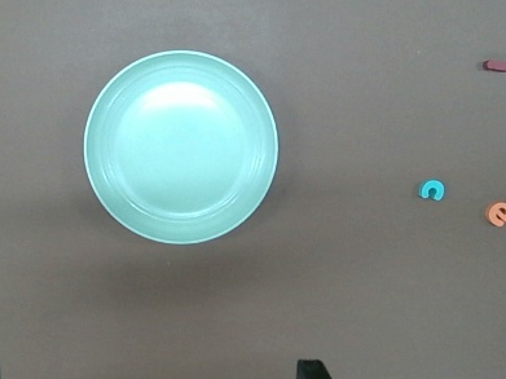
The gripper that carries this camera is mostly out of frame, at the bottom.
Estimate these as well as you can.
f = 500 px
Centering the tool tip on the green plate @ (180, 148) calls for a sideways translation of 9 mm right.
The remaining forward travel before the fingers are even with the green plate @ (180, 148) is 373 mm.
